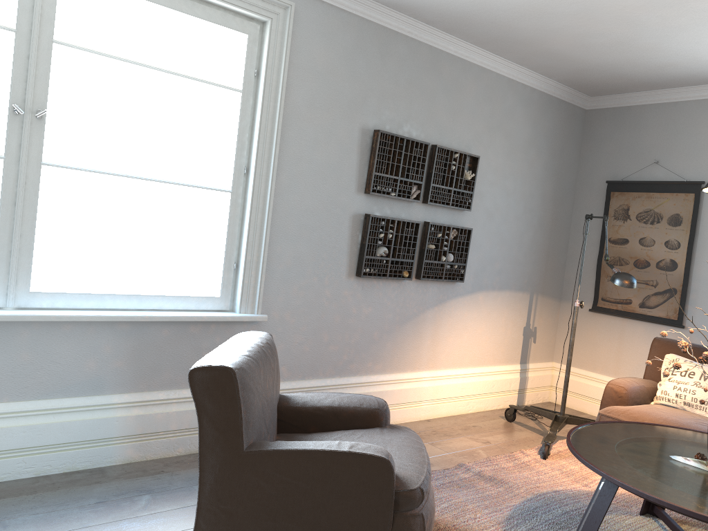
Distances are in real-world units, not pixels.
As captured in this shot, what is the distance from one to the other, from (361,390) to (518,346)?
1.75 meters

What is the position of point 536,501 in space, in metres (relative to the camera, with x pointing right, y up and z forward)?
(0.94, -1.24, 3.18)

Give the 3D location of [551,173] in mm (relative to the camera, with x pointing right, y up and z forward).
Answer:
(1697, 754, 5272)

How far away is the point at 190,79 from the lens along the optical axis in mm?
3221

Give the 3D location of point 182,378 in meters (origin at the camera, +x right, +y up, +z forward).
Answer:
(-0.93, -0.64, 3.33)

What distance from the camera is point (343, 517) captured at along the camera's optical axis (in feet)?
7.00

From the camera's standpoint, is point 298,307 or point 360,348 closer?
point 298,307

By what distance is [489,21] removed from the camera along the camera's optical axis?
3.88 metres

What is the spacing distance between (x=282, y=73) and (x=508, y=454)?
2677mm

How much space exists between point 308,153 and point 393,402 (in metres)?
1.84

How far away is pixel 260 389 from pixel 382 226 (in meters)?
1.91

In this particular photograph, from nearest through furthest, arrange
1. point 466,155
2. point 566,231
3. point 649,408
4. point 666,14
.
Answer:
point 666,14
point 649,408
point 466,155
point 566,231

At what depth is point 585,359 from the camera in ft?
17.6

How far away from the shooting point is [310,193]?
147 inches

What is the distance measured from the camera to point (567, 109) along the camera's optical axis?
5.33 m

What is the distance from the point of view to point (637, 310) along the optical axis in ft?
16.4

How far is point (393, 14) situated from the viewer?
3906 mm

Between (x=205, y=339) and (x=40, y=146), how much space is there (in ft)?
4.21

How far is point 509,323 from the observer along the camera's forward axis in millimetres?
5125

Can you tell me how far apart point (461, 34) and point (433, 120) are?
599 mm

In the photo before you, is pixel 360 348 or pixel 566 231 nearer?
pixel 360 348

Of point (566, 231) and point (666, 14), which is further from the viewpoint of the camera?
point (566, 231)

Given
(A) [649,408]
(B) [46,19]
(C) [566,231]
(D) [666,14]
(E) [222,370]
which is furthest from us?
(C) [566,231]
